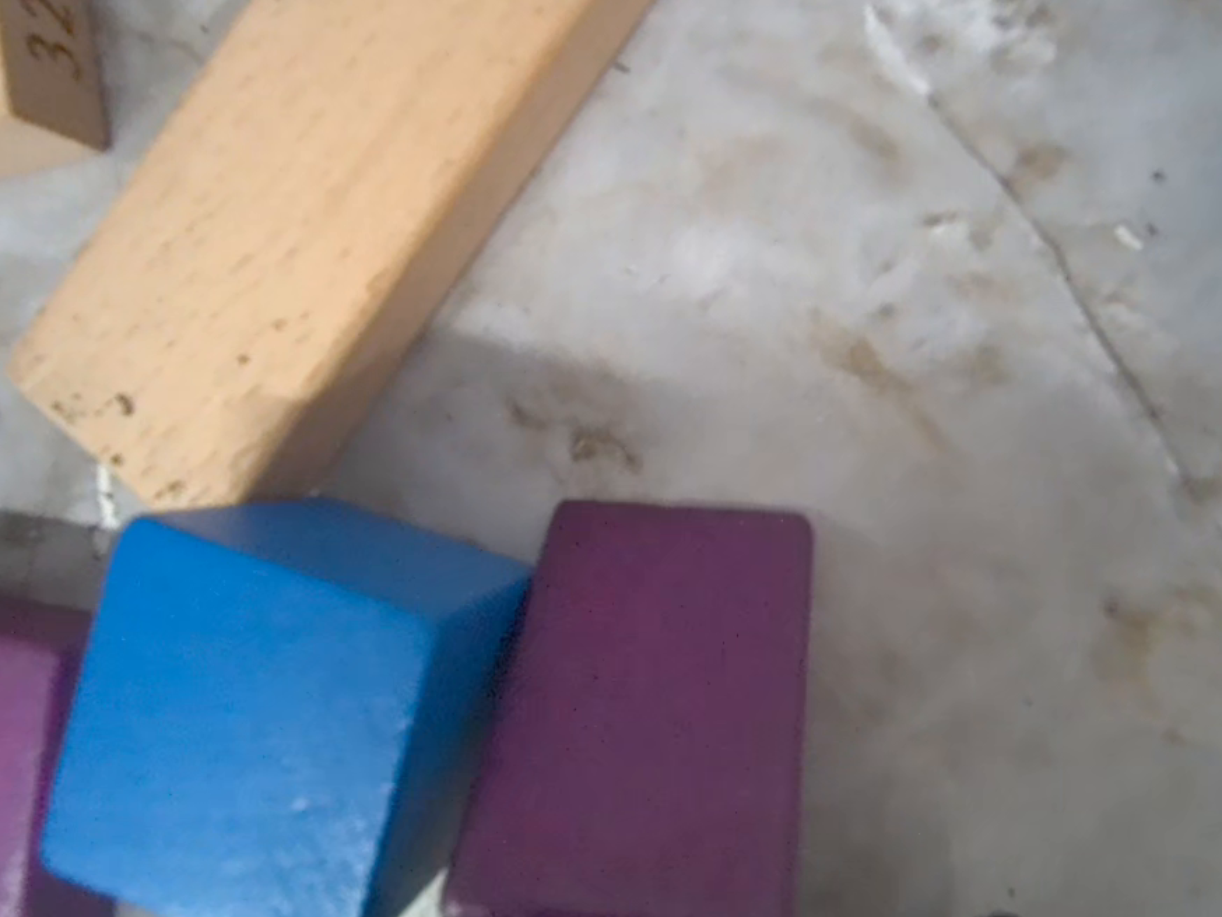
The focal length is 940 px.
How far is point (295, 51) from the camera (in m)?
0.094
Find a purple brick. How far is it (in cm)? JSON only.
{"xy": [624, 864], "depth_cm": 7.8}
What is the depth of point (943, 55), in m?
0.102
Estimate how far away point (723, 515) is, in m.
0.100
